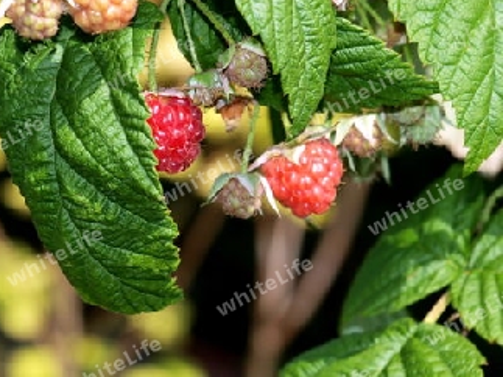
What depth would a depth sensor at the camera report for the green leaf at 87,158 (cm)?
33.5 centimetres.
